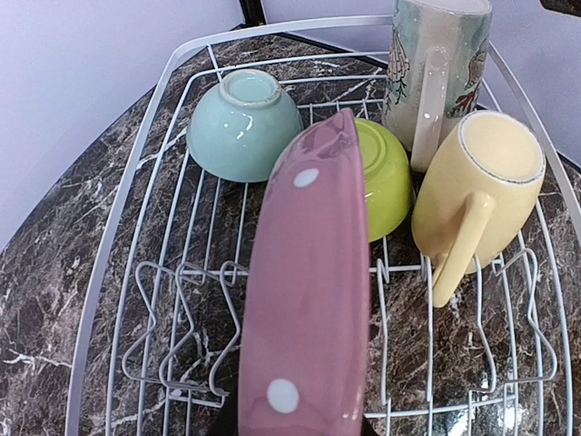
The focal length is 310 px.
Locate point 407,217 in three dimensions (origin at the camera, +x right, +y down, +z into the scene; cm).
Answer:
(11.3, -0.1, 26.7)

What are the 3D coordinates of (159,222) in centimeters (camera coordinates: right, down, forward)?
(-13.3, 0.4, 31.9)

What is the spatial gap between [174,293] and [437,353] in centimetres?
23.7

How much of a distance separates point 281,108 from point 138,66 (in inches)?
13.48

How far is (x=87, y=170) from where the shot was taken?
39.0cm

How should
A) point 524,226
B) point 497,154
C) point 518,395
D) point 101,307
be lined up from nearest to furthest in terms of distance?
point 497,154 → point 518,395 → point 524,226 → point 101,307

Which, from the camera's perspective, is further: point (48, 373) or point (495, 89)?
point (495, 89)

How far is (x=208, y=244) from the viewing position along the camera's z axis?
29.5 centimetres

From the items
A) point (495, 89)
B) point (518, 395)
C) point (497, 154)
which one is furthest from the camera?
point (495, 89)

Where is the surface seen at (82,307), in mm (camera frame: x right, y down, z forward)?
(-223, 98, 288)

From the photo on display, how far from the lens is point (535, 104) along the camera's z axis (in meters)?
0.300

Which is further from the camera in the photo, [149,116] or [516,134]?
[149,116]

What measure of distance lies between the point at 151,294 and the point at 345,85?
13.07 inches

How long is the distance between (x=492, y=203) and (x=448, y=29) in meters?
0.121

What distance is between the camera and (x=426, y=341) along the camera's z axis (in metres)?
0.218

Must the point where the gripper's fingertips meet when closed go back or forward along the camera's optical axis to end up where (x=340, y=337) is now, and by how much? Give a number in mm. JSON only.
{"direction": "back", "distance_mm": 34}

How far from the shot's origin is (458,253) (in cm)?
15.3

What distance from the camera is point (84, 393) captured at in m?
0.241

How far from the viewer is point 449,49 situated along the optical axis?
6.80 inches

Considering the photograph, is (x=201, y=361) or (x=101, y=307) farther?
(x=101, y=307)

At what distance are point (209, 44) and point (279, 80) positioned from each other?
134 millimetres

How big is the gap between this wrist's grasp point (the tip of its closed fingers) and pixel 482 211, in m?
0.126

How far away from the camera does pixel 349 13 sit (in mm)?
410

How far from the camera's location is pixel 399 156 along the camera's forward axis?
21.8cm

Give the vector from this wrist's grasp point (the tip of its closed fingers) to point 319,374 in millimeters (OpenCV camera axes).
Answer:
(5, -23, -36)

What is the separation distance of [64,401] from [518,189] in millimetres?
430

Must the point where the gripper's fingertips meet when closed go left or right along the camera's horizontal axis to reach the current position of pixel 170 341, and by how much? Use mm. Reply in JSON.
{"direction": "left", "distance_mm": 105}
